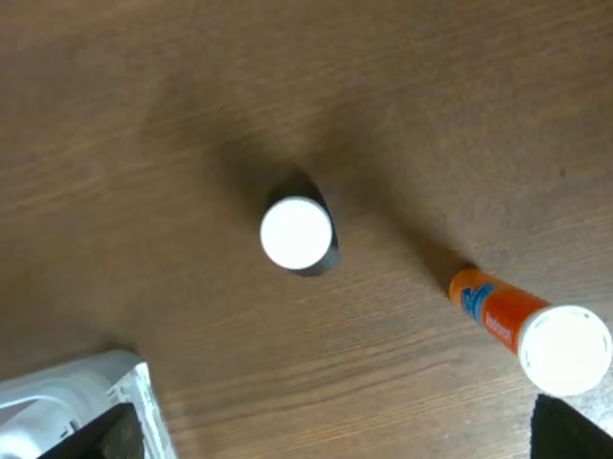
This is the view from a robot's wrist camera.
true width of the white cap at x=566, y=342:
1.4 inches
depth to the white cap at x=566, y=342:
7.6 inches
